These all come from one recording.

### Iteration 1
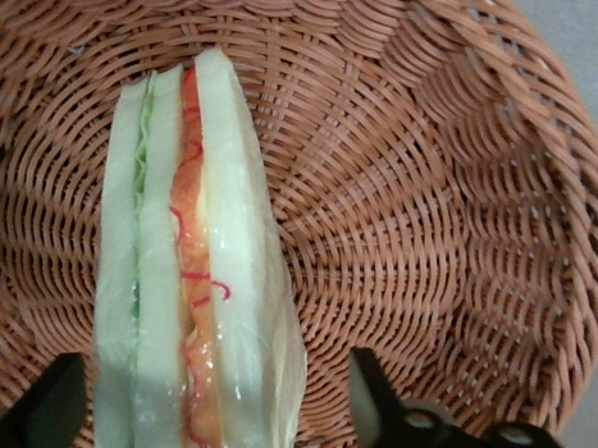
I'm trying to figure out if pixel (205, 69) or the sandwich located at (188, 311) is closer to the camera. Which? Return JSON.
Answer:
{"answer": "sandwich located at (188, 311)"}
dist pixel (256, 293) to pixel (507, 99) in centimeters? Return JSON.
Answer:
{"answer_cm": 9.9}
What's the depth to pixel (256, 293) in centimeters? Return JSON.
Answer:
{"answer_cm": 14.3}

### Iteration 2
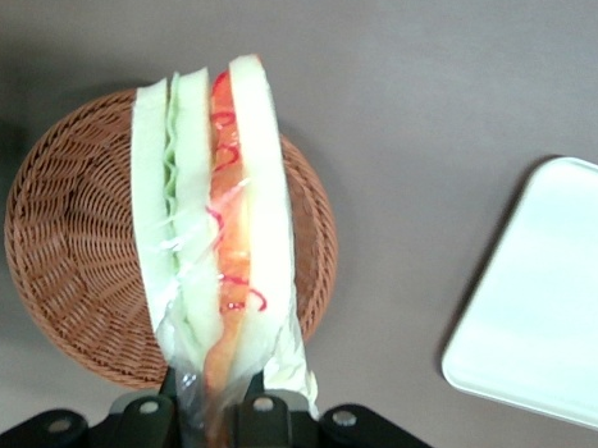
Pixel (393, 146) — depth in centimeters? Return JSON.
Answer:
{"answer_cm": 46.6}
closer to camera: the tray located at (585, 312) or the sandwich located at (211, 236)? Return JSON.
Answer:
{"answer": "sandwich"}

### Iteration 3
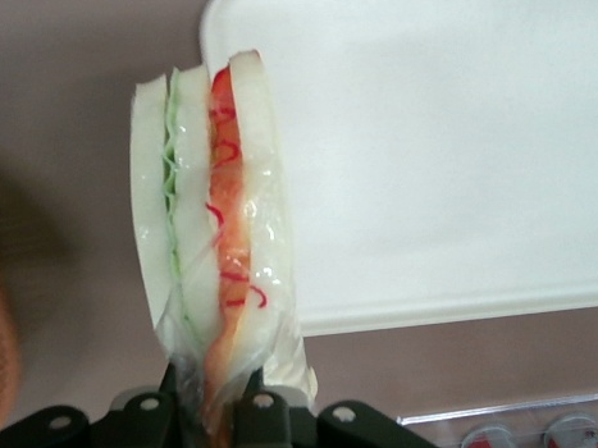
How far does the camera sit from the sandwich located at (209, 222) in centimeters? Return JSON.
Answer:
{"answer_cm": 12.8}
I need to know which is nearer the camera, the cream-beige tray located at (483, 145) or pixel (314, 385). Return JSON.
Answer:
{"answer": "pixel (314, 385)"}
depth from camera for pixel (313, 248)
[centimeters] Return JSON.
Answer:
{"answer_cm": 37.9}
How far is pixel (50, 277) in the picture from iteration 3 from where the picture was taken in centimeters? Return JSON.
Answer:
{"answer_cm": 37.1}
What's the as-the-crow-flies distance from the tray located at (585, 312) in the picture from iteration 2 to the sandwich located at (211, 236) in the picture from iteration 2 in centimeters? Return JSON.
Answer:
{"answer_cm": 52.4}
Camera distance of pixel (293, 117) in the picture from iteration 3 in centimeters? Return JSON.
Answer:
{"answer_cm": 33.0}
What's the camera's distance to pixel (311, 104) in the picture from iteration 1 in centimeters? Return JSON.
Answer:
{"answer_cm": 19.5}
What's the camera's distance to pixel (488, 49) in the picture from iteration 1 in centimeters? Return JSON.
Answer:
{"answer_cm": 14.6}
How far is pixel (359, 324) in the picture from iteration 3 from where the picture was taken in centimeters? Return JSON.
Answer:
{"answer_cm": 41.5}
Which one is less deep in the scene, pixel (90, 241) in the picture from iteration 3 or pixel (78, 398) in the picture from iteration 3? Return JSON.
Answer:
{"answer": "pixel (90, 241) in the picture from iteration 3"}
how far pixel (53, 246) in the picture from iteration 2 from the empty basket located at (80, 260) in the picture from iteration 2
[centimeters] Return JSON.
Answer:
{"answer_cm": 3.0}
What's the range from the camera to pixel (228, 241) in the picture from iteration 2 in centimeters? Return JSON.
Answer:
{"answer_cm": 12.4}
